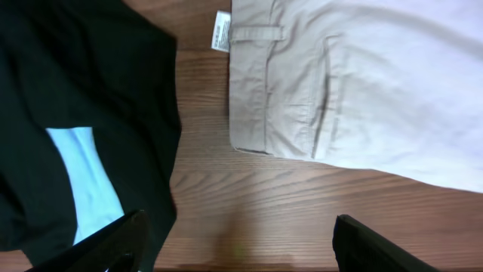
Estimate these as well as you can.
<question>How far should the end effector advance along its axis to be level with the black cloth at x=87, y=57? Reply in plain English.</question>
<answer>Counting only the direction the gripper points, the black cloth at x=87, y=57 is ahead of the jaw tips by 19.3 centimeters.</answer>
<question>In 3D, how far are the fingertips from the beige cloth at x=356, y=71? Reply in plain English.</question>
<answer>The beige cloth at x=356, y=71 lies roughly 20.8 centimeters from the fingertips.</answer>
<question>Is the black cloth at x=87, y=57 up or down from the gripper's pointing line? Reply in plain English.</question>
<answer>To aim directly at the black cloth at x=87, y=57, the end effector must shift, in its own frame, up.</answer>
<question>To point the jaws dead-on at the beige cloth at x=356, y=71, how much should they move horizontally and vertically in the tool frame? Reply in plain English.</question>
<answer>To line the gripper up with the beige cloth at x=356, y=71 in its own frame, it should move 11.2 centimeters to the right and 2.4 centimeters up.</answer>
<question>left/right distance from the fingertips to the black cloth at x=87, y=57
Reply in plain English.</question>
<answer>Relative to the jaws, the side-to-side position of the black cloth at x=87, y=57 is 16.1 centimeters to the left.</answer>
